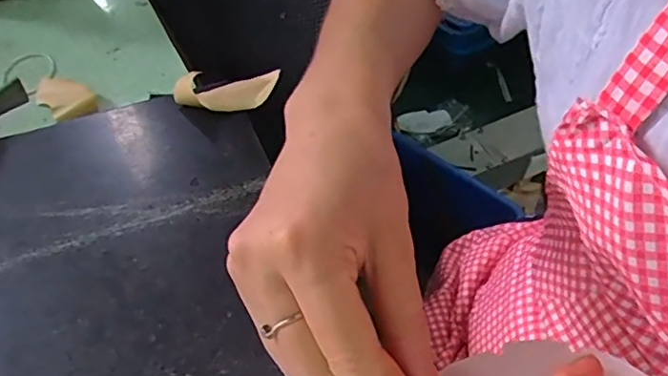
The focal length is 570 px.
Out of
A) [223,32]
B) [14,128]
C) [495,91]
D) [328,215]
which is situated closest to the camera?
[328,215]

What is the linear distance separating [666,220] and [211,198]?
0.29 m

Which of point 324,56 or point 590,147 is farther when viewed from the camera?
point 324,56

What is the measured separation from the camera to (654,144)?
7.35 inches

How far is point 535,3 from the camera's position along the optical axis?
0.791 feet

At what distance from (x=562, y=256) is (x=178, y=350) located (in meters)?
0.22

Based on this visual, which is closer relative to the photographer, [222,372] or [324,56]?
[324,56]

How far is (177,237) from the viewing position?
0.37 meters

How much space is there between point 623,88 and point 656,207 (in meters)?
0.04

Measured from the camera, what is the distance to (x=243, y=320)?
0.33m

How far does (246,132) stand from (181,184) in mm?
68

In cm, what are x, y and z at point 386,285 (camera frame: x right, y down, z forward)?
(1.9, 3.6, 20.6)

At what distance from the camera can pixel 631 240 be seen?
7.81 inches

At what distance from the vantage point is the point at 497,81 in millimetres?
1664

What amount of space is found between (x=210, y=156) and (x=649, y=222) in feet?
1.01

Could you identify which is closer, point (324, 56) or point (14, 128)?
point (324, 56)

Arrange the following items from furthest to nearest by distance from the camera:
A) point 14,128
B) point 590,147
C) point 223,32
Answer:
point 223,32, point 14,128, point 590,147

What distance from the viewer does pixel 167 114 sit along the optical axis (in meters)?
0.46

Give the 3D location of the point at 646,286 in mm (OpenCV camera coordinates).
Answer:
(112, 36, 201)

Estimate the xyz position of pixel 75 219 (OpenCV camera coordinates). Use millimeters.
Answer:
(-176, 21, 385)

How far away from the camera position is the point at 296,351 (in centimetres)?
19.6

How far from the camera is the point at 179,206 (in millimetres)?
393

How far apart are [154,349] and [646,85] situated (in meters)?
0.28
